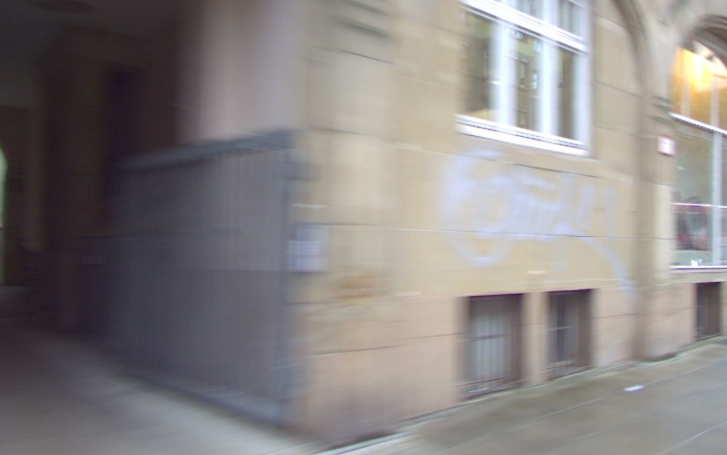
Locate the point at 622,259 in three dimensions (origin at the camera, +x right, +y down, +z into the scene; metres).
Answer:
(2.89, 0.35, 6.74)

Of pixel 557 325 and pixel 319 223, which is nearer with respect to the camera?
pixel 319 223

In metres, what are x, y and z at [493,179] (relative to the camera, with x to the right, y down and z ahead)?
(1.16, -0.41, 5.45)

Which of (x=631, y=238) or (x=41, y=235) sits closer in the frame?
(x=631, y=238)

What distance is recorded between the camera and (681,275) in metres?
7.56

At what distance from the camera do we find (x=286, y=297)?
4300 mm

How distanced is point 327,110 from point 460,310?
277 centimetres

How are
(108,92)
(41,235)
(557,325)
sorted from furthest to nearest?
1. (108,92)
2. (41,235)
3. (557,325)

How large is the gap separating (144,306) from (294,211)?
2.17 m

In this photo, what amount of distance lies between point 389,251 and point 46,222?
7758mm

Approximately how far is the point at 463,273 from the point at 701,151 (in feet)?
25.4

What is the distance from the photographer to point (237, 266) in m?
4.82

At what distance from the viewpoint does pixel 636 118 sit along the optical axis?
697 cm

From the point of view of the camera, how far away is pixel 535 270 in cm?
575

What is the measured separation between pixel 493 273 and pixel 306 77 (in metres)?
2.33

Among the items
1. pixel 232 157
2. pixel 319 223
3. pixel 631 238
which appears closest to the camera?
pixel 319 223

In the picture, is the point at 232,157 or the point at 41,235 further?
the point at 41,235

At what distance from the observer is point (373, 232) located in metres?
4.40

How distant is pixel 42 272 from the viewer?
1014 cm

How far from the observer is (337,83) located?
4.27 metres

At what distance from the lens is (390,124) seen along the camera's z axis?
4553 mm

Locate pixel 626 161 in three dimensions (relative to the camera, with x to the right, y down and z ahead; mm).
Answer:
(2974, -711, 6825)

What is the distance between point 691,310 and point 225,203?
6.12 meters
